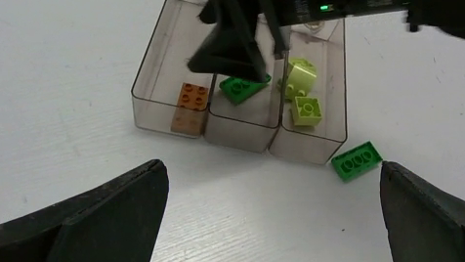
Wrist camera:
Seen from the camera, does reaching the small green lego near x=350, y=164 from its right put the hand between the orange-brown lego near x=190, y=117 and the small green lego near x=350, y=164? no
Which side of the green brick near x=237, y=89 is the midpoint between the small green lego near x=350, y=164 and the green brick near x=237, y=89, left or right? right
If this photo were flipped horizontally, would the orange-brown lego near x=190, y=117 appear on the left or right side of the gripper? right
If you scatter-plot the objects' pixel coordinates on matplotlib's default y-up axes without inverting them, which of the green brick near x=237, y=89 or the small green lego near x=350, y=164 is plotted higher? the small green lego
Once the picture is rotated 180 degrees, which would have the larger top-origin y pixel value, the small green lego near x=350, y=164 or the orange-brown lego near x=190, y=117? the orange-brown lego
